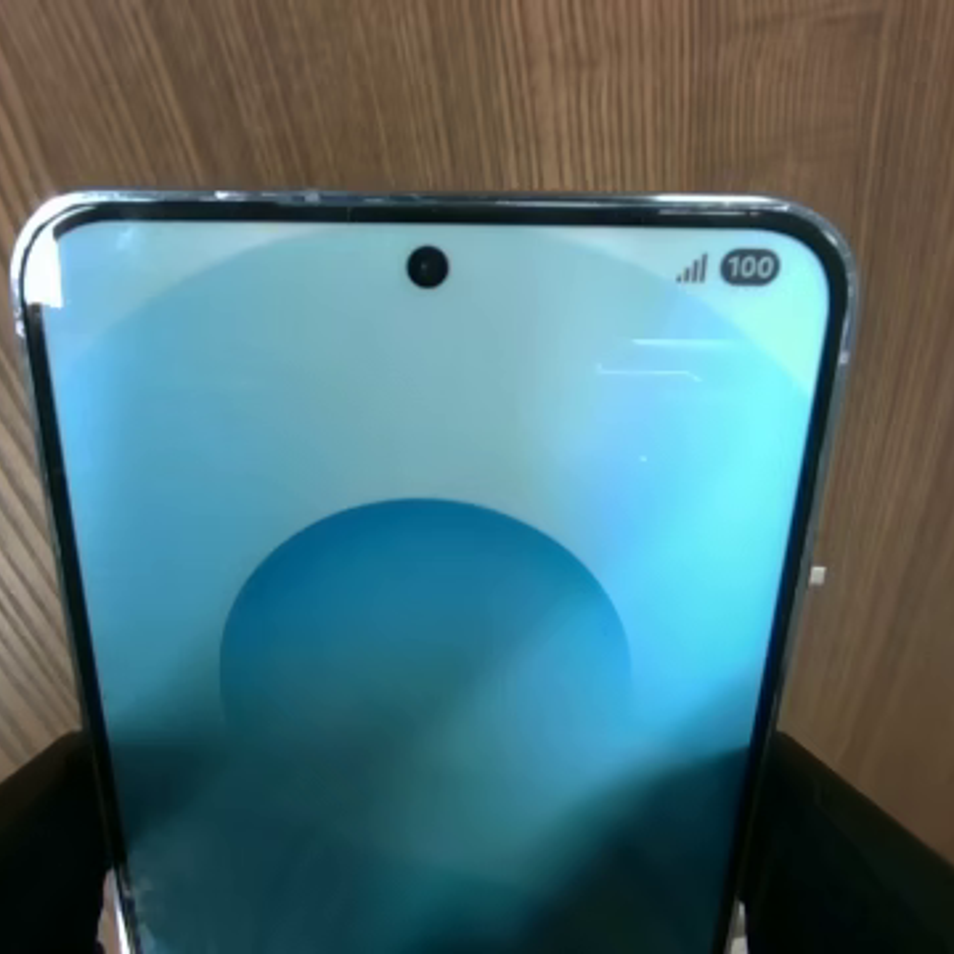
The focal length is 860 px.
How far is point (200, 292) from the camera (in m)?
0.074
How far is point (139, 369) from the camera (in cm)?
7.6
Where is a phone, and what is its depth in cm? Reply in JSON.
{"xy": [430, 478], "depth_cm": 7.8}
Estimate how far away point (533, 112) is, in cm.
22.9
